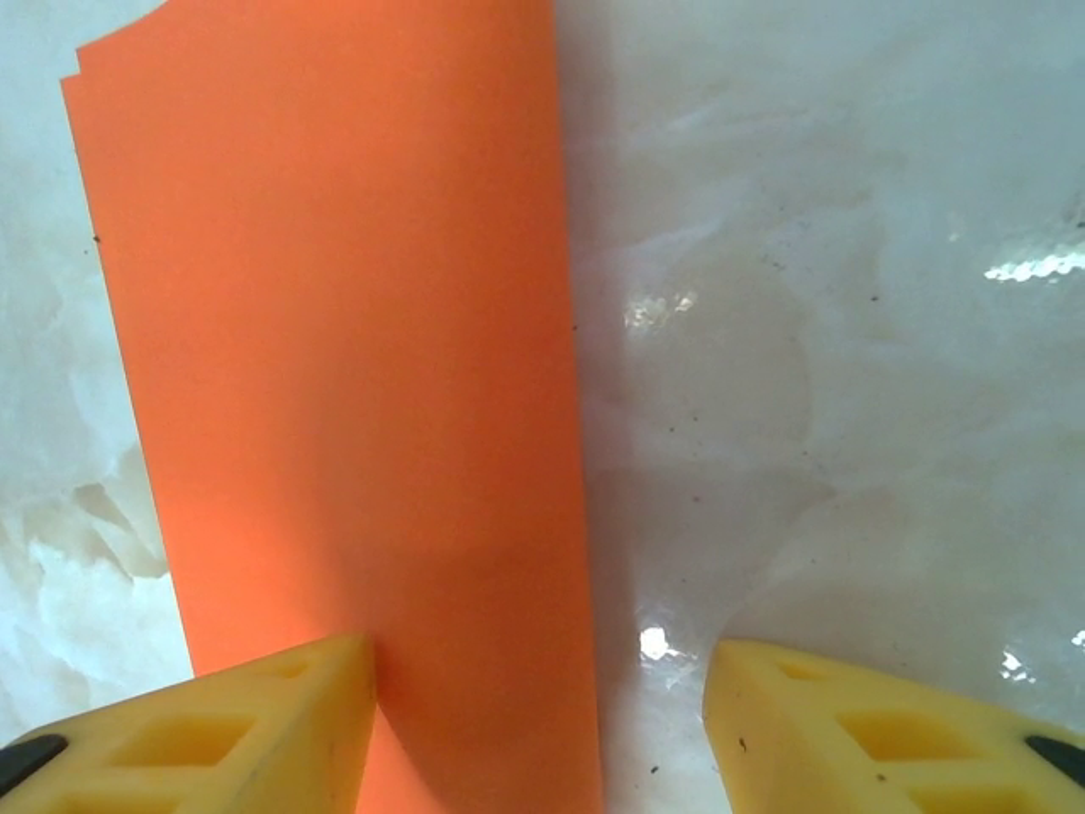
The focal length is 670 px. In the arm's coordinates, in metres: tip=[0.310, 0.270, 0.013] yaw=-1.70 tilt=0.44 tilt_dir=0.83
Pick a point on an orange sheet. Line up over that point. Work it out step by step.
Orange sheet: pixel (322, 178)
Where the gripper would land: (552, 658)
Error right in the picture ≈ -0.030 m
Error up in the picture ≈ 0.067 m
Picture right, in the arm's axes = (cos(yaw), sin(yaw)) = (cos(-1.70), sin(-1.70)) = (-0.129, -0.992)
Picture up, in the arm's axes = (-sin(yaw), cos(yaw)) = (0.992, -0.129)
Move = error right × picture right + error up × picture up = -0.030 × (-0.129, -0.992) + 0.067 × (0.992, -0.129) = (0.070, 0.021) m
Goal = tip + move = (0.310, 0.270) + (0.070, 0.021) = (0.380, 0.291) m
Distance to move = √(0.070² + 0.021²) = 0.073 m
Lined up to begin with (within 0.02 m)? 0.073 ≥ 0.02, so no
